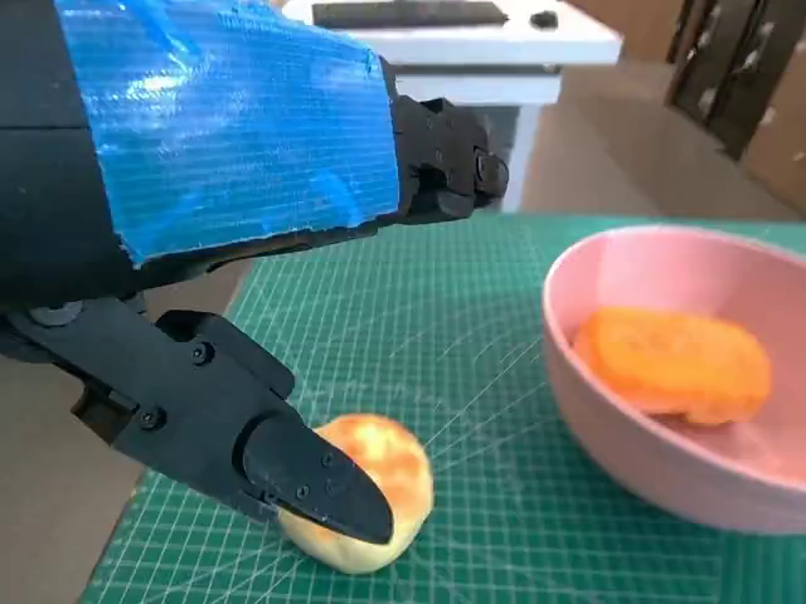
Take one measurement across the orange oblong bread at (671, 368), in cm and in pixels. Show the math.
Real size ≈ 6.3 cm
Opposite edges: (662, 413), (683, 312)
Apparent size = sqrt((683 - 662)^2 + (413 - 312)^2) = 103 px
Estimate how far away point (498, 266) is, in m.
0.448
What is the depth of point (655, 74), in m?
3.172
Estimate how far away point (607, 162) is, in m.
2.183
